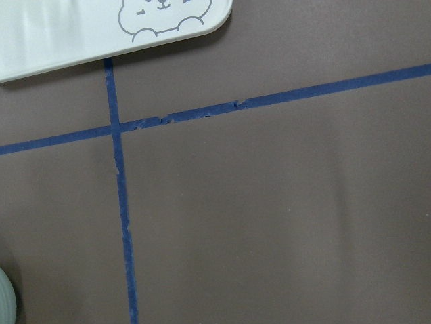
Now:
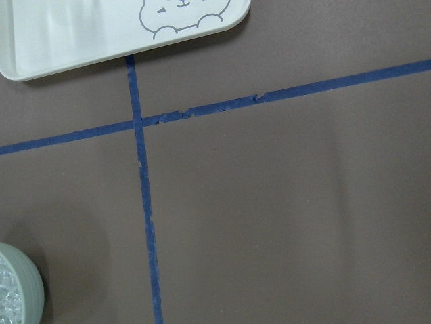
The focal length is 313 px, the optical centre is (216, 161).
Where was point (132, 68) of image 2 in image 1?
[110, 71]
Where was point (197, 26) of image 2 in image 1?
[177, 29]
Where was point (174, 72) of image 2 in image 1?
[154, 77]
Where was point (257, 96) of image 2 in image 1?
[238, 102]
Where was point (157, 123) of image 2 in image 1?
[135, 128]
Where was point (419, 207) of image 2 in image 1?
[401, 217]
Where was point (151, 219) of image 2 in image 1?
[128, 228]
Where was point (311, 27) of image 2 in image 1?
[294, 32]
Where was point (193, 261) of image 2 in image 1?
[171, 272]
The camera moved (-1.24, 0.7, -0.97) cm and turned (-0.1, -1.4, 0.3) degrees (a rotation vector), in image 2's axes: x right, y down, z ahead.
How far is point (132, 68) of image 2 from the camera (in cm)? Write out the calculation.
In image 1: (110, 71)
Lens distortion: small
Corrected for the turn = (110, 71) rotated by (0.1, 1.4, -0.3) degrees = (118, 72)
Parallax in x = 118 - 132 = -14 px
Pixels from centre = 118 - 216 = -98 px
Depth = (focal length × move right - pixels from centre × move ahead) / parallax = (313 × (-1.24) - (-98) × (-0.97)) / (-14) = (-388.12 - 95.06) / (-14) = -483.18 / (-14) = 34.5 cm
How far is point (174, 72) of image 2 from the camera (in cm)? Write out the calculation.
In image 1: (154, 77)
Lens distortion: small
Corrected for the turn = (154, 77) rotated by (0.1, 1.4, -0.3) degrees = (161, 77)
Parallax in x = 161 - 174 = -13 px
Pixels from centre = 161 - 216 = -55 px
Depth = (focal length × move right - pixels from centre × move ahead) / parallax = (313 × (-1.24) - (-55) × (-0.97)) / (-13) = (-388.12 - 53.35) / (-13) = -441.47 / (-13) = 34.0 cm
